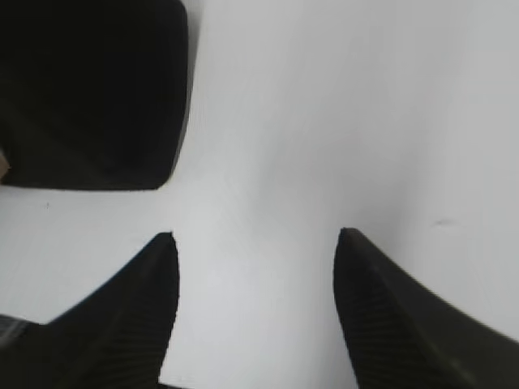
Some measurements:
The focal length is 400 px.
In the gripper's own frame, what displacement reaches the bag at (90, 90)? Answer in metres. 0.086 m to the left, 0.029 m up, 0.116 m forward.
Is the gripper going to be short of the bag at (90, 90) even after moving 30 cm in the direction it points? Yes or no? No.
